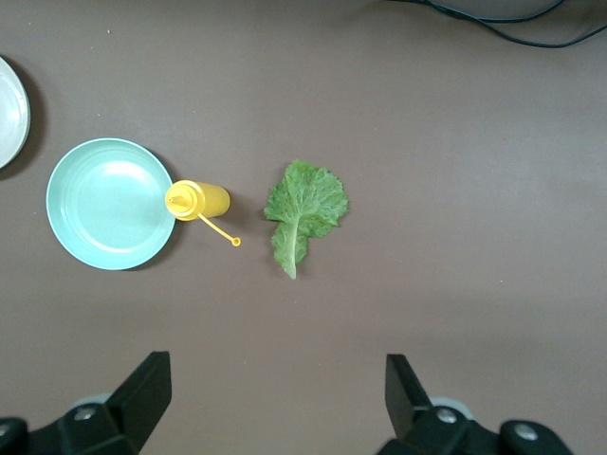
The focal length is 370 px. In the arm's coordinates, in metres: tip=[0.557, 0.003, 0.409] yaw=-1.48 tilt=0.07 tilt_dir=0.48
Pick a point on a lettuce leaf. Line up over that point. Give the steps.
Lettuce leaf: pixel (308, 201)
Where the gripper would land: (303, 253)
Gap right in the picture ~ 0.010 m
Gap up in the picture ~ 0.079 m
Picture right, in the arm's axes = (cos(yaw), sin(yaw)) = (cos(-1.48), sin(-1.48)) = (0.091, -0.996)
Picture up, in the arm's axes = (-sin(yaw), cos(yaw)) = (0.996, 0.091)
Move = gap right * picture right + gap up * picture up = 0.010 * (0.091, -0.996) + 0.079 * (0.996, 0.091) = (0.080, -0.003) m
Goal = tip + move = (0.557, 0.003) + (0.080, -0.003) = (0.637, 0.000) m
Distance to move = sqrt(0.080**2 + (-0.003)**2) = 0.080 m
Lined up before moving (within 0.02 m)? 0.080 >= 0.02, so no
